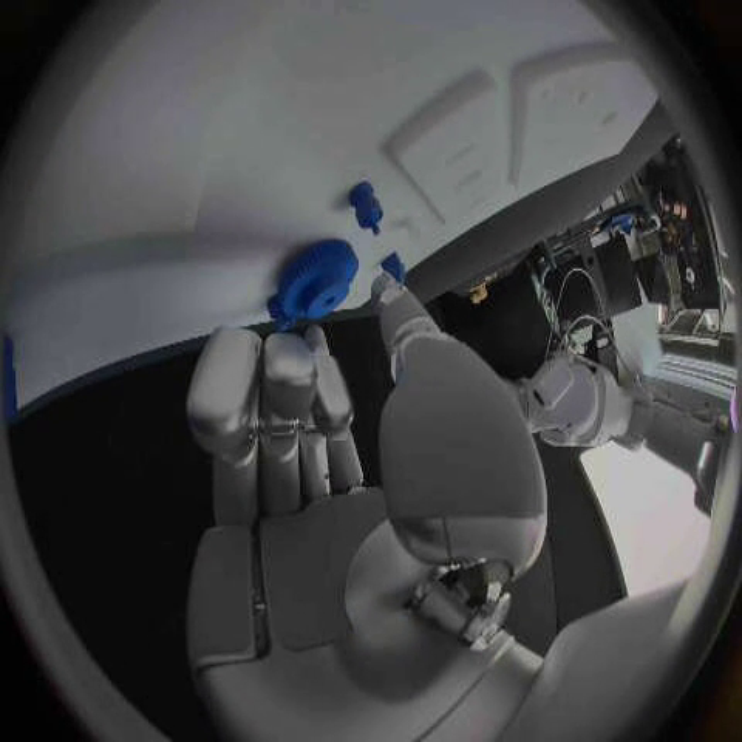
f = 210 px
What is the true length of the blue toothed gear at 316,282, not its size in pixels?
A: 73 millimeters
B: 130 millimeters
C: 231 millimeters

A

